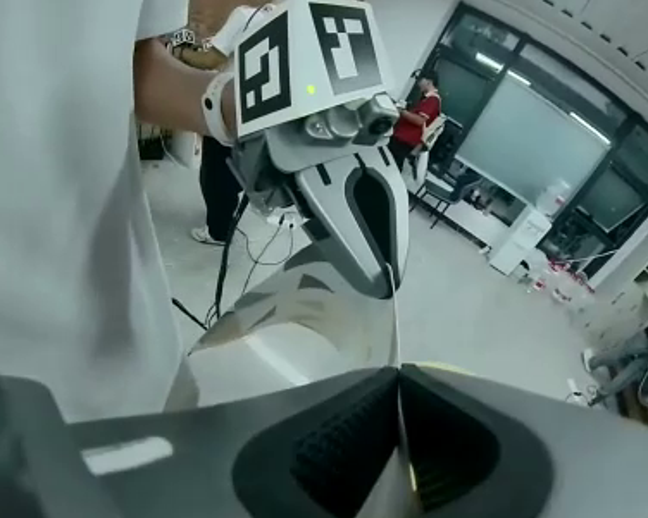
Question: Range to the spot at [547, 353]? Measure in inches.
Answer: About 71.9 inches.

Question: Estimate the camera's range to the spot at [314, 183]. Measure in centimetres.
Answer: About 17.1 centimetres.

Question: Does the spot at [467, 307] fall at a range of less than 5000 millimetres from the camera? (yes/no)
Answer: Yes.

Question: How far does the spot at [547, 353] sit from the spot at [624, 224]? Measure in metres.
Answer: About 2.216 metres.

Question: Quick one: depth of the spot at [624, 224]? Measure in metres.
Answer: About 1.911 metres.

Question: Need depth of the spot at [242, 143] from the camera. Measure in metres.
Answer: About 0.188 metres.

